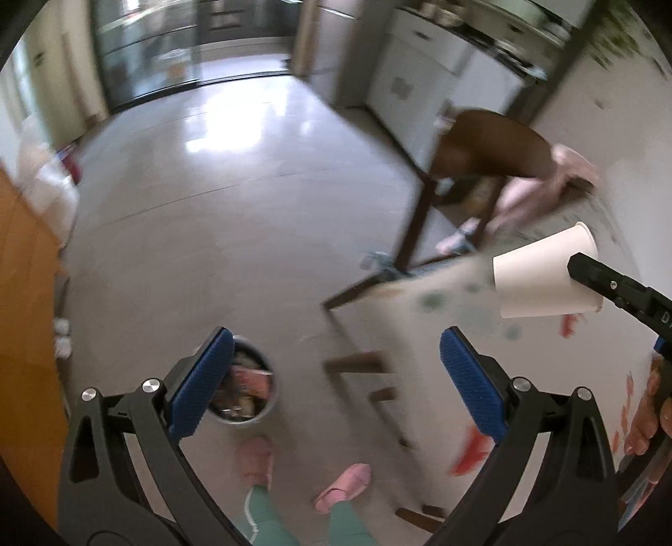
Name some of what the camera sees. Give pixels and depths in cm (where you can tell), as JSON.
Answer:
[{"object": "round metal trash bin", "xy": [248, 391], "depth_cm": 58.3}, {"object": "orange cabinet", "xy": [25, 294]}, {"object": "dark wooden chair", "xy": [475, 160], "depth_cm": 37.0}, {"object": "fish-print cloth", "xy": [420, 350], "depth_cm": 22.0}]

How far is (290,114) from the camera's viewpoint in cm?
148.5

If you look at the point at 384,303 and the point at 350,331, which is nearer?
the point at 384,303

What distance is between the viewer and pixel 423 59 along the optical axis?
1011 mm

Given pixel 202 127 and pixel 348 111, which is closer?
pixel 202 127

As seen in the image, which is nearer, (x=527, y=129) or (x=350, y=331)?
(x=527, y=129)

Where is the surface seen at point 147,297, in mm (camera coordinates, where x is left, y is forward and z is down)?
(729, 798, 128)

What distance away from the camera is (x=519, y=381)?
64mm

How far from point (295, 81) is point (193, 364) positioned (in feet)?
7.602

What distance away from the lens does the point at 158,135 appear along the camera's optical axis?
3.919 feet

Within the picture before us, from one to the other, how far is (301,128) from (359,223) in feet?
2.511

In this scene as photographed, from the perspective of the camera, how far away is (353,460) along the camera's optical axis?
0.703 metres

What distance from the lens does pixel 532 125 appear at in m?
0.896

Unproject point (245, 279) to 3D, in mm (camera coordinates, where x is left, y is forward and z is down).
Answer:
(345, 929, 56)

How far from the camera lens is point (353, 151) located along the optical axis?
141.3cm

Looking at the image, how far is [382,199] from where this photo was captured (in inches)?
50.28

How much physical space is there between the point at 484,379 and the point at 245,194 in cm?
119.6

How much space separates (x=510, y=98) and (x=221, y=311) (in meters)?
1.405
